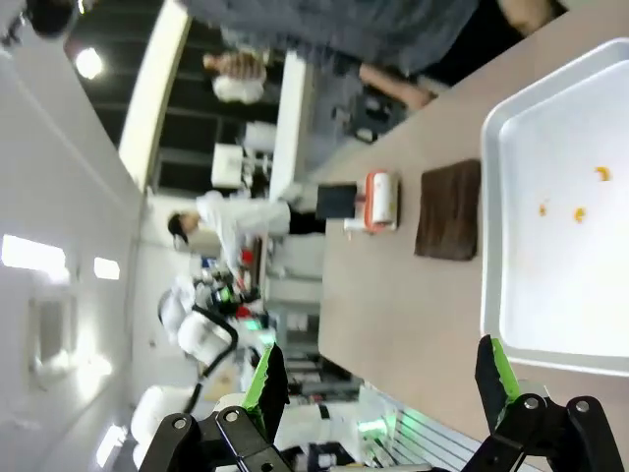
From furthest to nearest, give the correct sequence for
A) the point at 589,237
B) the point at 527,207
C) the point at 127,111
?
the point at 127,111 > the point at 527,207 > the point at 589,237

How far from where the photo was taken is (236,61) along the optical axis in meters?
4.632

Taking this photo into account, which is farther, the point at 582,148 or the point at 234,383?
the point at 234,383

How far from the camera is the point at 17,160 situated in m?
1.701

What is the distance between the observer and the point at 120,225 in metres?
4.534

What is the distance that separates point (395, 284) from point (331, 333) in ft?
1.208

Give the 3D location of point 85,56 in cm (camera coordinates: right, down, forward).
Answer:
(-305.6, -259.5, 372.2)

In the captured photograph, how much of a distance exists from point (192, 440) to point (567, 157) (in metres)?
0.465

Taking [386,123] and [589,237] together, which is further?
[386,123]

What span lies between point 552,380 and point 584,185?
231mm

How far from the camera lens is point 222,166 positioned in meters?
5.113

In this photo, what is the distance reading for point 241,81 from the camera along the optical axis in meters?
4.924

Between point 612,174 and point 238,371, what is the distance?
10.230 feet

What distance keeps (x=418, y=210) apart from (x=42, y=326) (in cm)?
284.0

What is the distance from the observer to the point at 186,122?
5902mm

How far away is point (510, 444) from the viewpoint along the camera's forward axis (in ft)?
0.219

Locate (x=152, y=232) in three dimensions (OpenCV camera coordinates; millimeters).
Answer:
(-2612, -240, 5616)

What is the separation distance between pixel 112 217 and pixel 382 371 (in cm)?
438.6

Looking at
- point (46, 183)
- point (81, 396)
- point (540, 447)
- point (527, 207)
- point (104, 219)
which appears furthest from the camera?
point (104, 219)

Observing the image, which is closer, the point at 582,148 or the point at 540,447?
the point at 540,447

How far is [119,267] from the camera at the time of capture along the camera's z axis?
14.910 ft

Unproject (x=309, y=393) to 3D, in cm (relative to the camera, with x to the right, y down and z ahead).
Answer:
(-0.1, 101.6, 234.5)

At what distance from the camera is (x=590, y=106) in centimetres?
30.9
